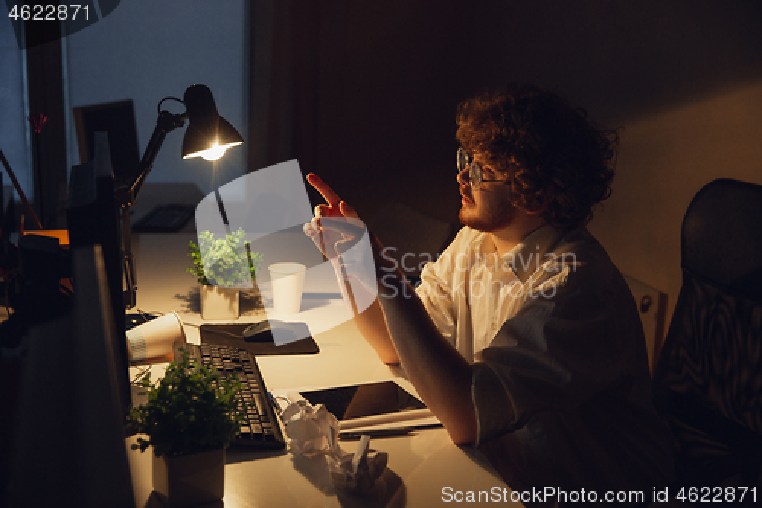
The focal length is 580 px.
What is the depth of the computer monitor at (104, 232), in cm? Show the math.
Edges: (99, 132), (122, 407)
Physical span: about 38.5 cm
Span in pixels = sqrt((122 - 99)^2 + (407 - 132)^2) = 276 px
Distance from the camera = focal length * physical span / span in pixels = 580 * 38.5 / 276 = 80.9 cm
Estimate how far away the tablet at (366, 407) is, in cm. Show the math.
Edges: (277, 413), (421, 401)
Physical span: about 26.7 cm
Span in pixels = sqrt((421 - 277)^2 + (413 - 401)^2) = 144 px
Distance from the camera = focal length * physical span / span in pixels = 580 * 26.7 / 144 = 107.5 cm
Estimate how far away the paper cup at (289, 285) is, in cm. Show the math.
Edges: (287, 262), (287, 314)
Physical span: about 14.0 cm
Span in pixels = 314 - 262 = 52 px
Distance from the camera = focal length * physical span / span in pixels = 580 * 14.0 / 52 = 156.2 cm
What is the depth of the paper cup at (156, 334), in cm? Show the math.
Edges: (126, 336), (186, 336)
Physical span: about 12.1 cm
Span in pixels = 186 - 126 = 60 px
Distance from the camera = focal length * physical span / span in pixels = 580 * 12.1 / 60 = 117.0 cm
